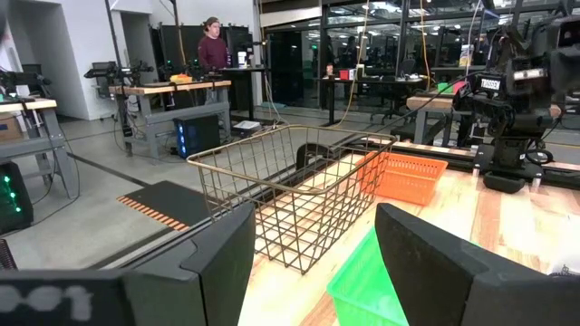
How far must the arm move sideways so the gripper is aligned with the green basket near (361, 290)? Answer: Right 2.5 inches.
Estimate how much forward motion is left before the fingertips come level with the green basket near (361, 290). Answer: 6.1 inches.
From the wrist camera's point of view, how high or low is the green basket near (361, 290) relative to the gripper's aim? Answer: Down 7.1 inches.
